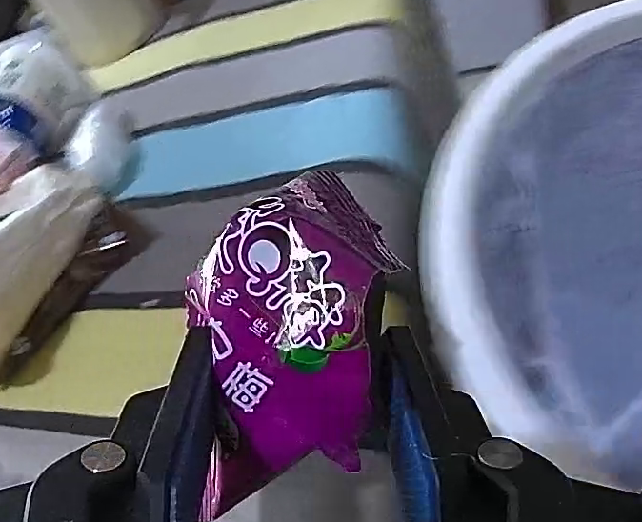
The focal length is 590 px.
Question: which one closer to camera, the purple snack bag seen at <289, 319> or the bin seen at <490, 150>?
Answer: the purple snack bag

Question: i need the depth for the surface at <123, 513>
Answer: around 0.072m

Question: Distance of the surface at <452, 271> from the lens?
Answer: around 0.170m

Question: Identify whichever of the surface at <365, 110> and the surface at <342, 23> lies farther from the camera.
Answer: the surface at <342, 23>

